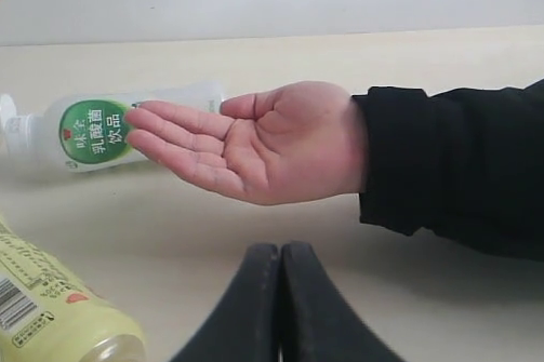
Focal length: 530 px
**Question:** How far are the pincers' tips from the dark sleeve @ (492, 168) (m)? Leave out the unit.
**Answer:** 0.20

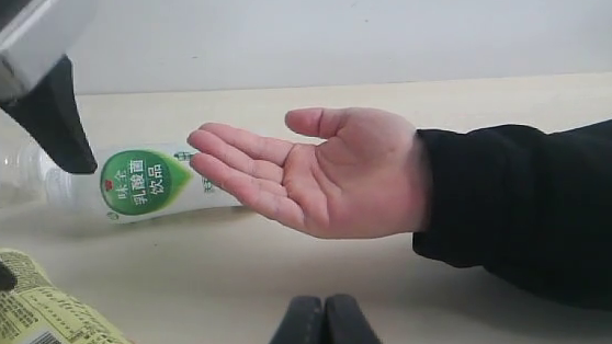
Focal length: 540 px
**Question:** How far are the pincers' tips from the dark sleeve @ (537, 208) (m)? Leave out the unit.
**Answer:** 0.21

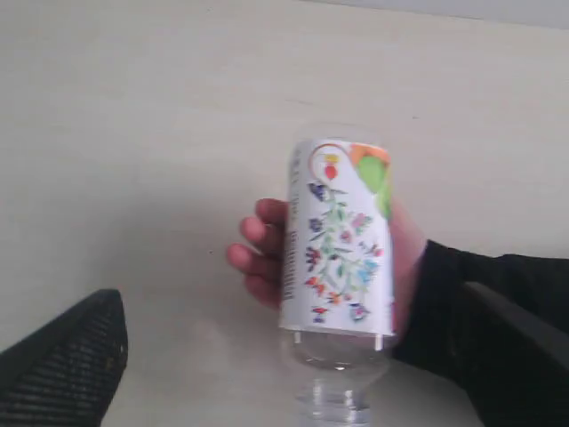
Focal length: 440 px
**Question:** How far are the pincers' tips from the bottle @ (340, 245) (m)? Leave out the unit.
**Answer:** 0.10

